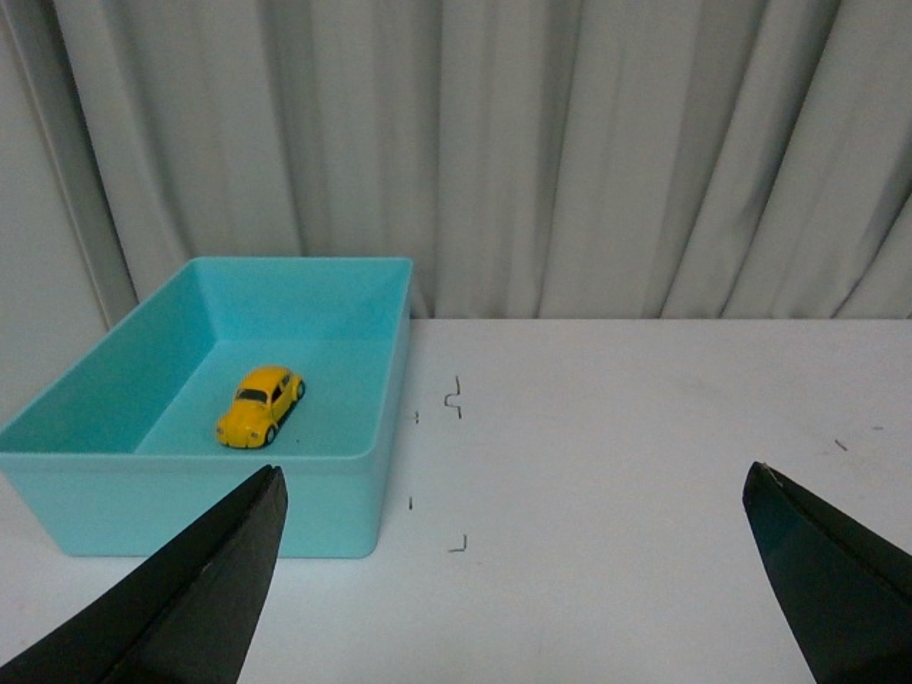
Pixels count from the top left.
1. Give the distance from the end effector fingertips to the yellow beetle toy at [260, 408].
The gap is 41.2 cm.
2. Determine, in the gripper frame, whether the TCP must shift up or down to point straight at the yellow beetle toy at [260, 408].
It's down in the gripper's frame.
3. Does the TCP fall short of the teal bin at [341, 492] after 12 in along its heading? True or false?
false
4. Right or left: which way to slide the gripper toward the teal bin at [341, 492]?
Pretty sure it's left.
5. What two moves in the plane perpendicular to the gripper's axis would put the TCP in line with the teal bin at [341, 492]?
It's 7.8 cm left and 17.7 cm down.
